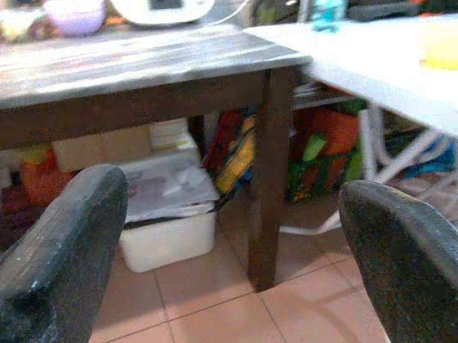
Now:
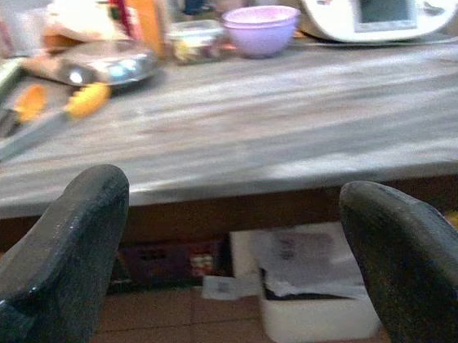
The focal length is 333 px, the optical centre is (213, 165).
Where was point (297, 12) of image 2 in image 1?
[102, 2]
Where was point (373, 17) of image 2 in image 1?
[160, 6]
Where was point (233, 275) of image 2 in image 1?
hidden
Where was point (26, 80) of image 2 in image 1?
out of view
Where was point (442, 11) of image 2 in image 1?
[203, 2]
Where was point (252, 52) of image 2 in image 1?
[70, 32]
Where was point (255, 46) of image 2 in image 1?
[71, 27]
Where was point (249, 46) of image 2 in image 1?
[66, 28]
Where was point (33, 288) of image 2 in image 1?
on the gripper
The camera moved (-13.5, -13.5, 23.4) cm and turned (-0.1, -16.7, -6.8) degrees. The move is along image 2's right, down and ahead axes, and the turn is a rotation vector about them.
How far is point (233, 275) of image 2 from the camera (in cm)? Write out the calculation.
Same point in image 1: hidden, so can't triangulate
Depth ≈ 102.4 cm
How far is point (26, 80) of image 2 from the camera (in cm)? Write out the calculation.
Same point in image 1: out of view, so can't triangulate
Depth ≈ 64.6 cm
